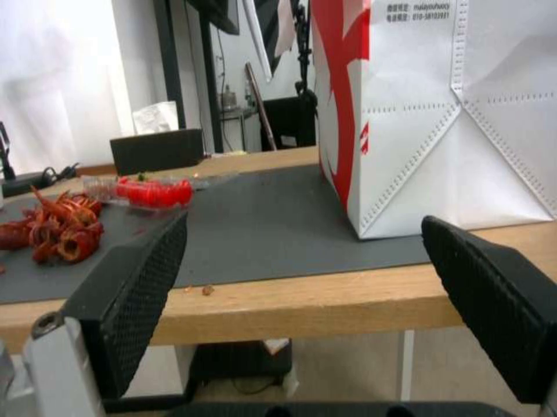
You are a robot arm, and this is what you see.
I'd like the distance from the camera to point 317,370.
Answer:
about 1.16 meters
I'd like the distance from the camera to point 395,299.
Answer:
about 0.19 meters
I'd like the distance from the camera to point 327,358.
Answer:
about 1.21 meters
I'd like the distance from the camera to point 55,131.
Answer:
about 0.89 meters
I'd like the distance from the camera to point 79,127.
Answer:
about 0.85 meters
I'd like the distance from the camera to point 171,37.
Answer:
about 0.93 meters
